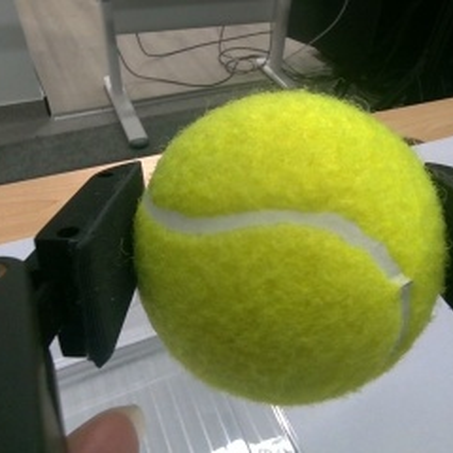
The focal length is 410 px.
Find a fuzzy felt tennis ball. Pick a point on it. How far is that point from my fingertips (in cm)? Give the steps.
Where the fingertips would meet: pixel (272, 209), depth ≈ 10.8 cm
Fuzzy felt tennis ball: pixel (289, 246), depth ≈ 7.4 cm
Ahead = object depth - fingertip depth = 7.4 - 10.8 = -3.4 cm
Right of the fingertips ≈ 0.2 cm
Down from the fingertips ≈ 0.8 cm
Total distance = √(ahead² + right² + down²) = √((-3.4)² + 0.2² + 0.8²) = 3.5 cm
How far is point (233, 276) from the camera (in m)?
0.076
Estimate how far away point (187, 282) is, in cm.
8.1
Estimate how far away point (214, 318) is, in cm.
7.9
